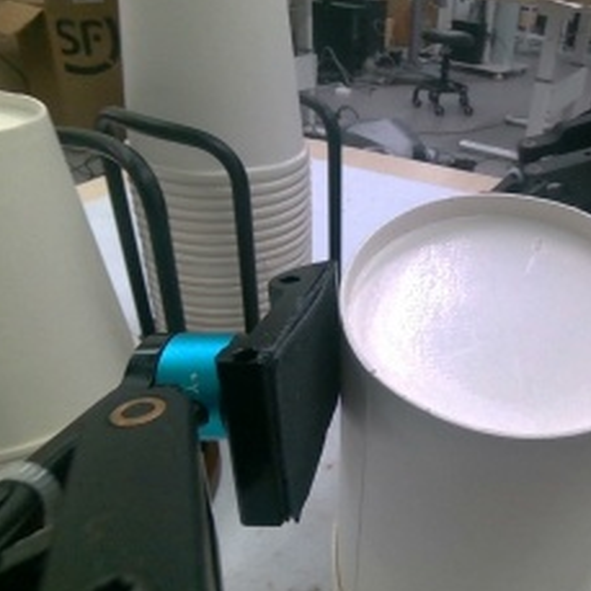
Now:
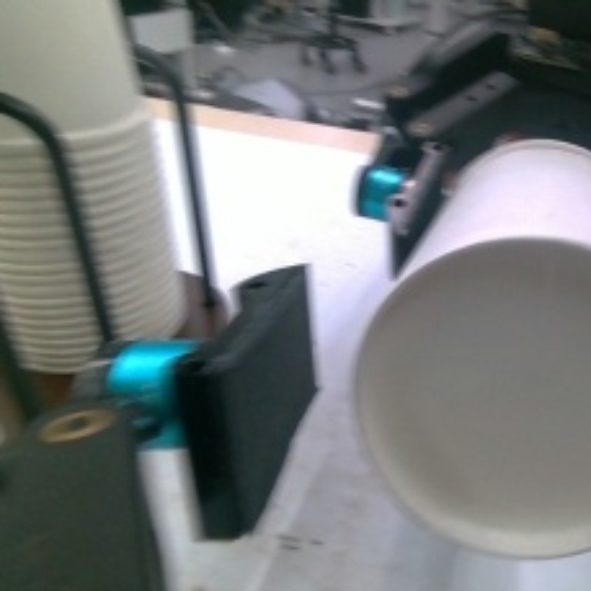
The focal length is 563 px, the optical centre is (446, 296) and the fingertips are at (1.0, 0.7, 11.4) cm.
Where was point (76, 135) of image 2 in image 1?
[251, 170]
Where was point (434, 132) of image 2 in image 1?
[553, 180]
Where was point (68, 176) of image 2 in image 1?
[244, 205]
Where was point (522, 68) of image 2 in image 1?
out of view
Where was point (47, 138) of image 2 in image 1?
[232, 171]
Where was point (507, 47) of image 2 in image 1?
out of view
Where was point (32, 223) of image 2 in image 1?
[211, 242]
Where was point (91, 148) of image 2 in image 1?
[261, 181]
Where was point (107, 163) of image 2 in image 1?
[272, 195]
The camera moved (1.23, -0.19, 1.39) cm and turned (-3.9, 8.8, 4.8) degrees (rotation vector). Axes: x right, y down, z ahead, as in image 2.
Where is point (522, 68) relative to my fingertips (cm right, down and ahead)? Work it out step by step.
In image 1: out of view, so can't triangulate
Depth ~ 18.5 cm
Right of the camera = (x - centre x) * depth / focal length = (522 - 446) * 18.5 / 563 = 2.5 cm
Down from the camera = (y - centre y) * depth / focal length = (68 - 296) * 18.5 / 563 = -7.5 cm
From the fingertips = (right, down, depth) - fingertips = (2.5, -7.5, 18.5) - (1.0, 0.7, 11.4) = (1.5, -8.2, 7.1) cm
Between the fingers? no
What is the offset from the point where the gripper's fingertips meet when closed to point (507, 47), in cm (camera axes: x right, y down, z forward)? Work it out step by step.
In image 1: out of view, so can't triangulate
Depth ~ 19.2 cm
Right of the camera = (x - centre x) * depth / focal length = (507 - 446) * 19.2 / 563 = 2.1 cm
Down from the camera = (y - centre y) * depth / focal length = (47 - 296) * 19.2 / 563 = -8.5 cm
From the fingertips = (right, down, depth) - fingertips = (2.1, -8.5, 19.2) - (1.0, 0.7, 11.4) = (1.1, -9.2, 7.8) cm
Between the fingers? no
